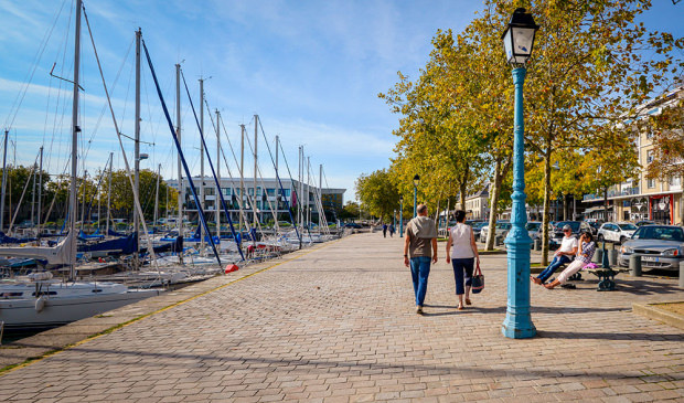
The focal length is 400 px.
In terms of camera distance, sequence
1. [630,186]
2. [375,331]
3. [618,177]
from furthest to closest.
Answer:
[630,186]
[618,177]
[375,331]

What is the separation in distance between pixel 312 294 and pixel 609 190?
2392 inches

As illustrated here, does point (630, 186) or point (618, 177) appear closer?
point (618, 177)

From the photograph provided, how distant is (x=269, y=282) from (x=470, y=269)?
564cm

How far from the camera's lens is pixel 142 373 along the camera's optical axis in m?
4.25

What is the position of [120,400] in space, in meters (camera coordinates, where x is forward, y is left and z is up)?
(3.64, 2.01, -1.81)

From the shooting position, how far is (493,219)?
18.3 metres

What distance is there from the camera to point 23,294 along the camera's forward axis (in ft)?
35.2

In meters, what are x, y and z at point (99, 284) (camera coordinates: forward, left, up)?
(11.77, 7.13, -2.44)

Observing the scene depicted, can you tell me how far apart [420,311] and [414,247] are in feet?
3.52

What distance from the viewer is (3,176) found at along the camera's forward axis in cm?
3350

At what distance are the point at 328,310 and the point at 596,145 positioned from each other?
31.2 ft

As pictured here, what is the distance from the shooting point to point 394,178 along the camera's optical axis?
41438 mm

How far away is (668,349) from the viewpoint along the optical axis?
4609 mm

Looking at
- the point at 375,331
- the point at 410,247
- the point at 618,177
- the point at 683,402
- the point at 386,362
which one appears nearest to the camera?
the point at 683,402

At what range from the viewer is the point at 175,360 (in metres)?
4.65

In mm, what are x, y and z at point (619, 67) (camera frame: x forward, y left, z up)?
(10258, -7117, 3424)

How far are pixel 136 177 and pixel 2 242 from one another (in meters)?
14.0

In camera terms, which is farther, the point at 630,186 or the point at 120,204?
the point at 120,204

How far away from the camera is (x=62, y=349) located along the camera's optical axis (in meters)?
5.16

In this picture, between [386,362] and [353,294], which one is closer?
[386,362]

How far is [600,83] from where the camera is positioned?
10672mm

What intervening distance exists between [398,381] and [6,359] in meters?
4.66
